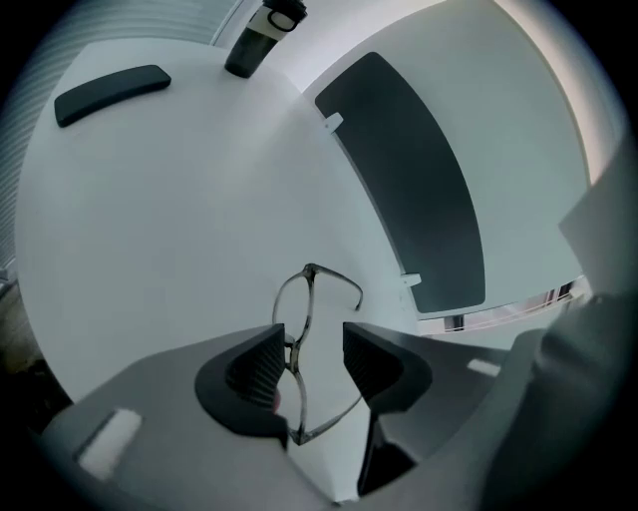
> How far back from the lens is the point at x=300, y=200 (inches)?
8.5 inches
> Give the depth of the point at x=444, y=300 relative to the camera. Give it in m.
0.401 meters
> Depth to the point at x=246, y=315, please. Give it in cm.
13.0 centimeters
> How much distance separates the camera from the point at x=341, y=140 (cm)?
37.3 centimeters
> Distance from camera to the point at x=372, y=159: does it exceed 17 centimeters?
yes
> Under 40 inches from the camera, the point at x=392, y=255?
yes
